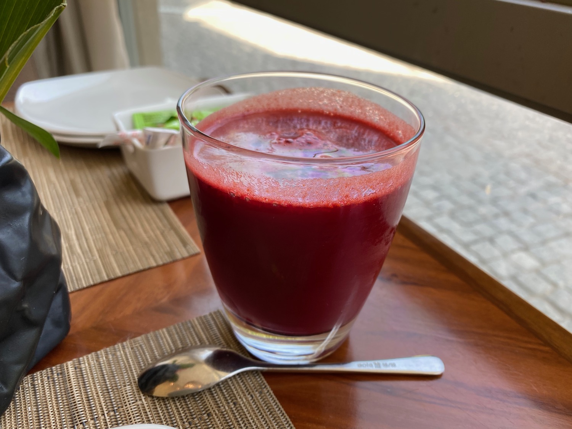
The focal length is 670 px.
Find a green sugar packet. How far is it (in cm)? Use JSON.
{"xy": [167, 118], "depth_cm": 41.2}
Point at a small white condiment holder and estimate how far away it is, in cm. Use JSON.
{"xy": [164, 158], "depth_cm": 36.8}
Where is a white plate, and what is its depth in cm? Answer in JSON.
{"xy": [95, 98], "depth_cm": 49.3}
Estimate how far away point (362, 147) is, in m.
0.276
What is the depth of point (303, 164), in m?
0.234
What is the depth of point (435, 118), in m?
0.499
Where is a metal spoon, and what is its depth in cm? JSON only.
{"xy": [231, 363], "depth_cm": 27.7}
